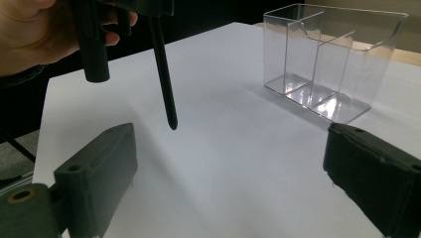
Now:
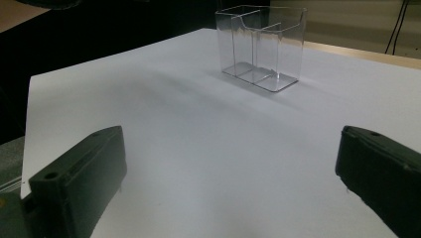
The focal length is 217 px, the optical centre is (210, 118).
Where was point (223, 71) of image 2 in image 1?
[266, 86]
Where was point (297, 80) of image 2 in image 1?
[369, 107]
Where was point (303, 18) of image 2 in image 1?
[397, 27]
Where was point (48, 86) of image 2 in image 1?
[66, 92]
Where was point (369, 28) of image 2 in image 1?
out of view
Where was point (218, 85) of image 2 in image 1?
[262, 106]
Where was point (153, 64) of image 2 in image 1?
[180, 69]
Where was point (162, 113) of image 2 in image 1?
[193, 144]
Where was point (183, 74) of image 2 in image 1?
[216, 86]
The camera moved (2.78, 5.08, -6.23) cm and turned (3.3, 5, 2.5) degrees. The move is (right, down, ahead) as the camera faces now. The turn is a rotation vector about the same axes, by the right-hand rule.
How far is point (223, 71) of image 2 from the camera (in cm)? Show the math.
In image 1: (266, 86)
Lens distortion: small
Without the rotation = (266, 86) rotated by (-3.3, -5, -2.5) degrees = (245, 97)
Shift in y = 97 - 71 = 26 px
Pixels from centre = 97 - 118 = -21 px
Depth = (focal length * move down - pixels from centre * move ahead) / shift = (217 * 5.08 - (-21) * (-6.23)) / 26 = (1102.36 - 130.83) / 26 = 971.53 / 26 = 37.4 cm
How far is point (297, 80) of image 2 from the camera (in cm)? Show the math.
In image 1: (369, 107)
Lens distortion: small
Without the rotation = (369, 107) rotated by (-3.3, -5, -2.5) degrees = (341, 114)
Shift in x = 341 - 297 = 44 px
Pixels from centre = 341 - 210 = 131 px
Depth = (focal length * move right - pixels from centre * move ahead) / shift = (217 * 2.78 - 131 * (-6.23)) / 44 = (603.26 - (-816.13)) / 44 = 1419.39 / 44 = 32.3 cm
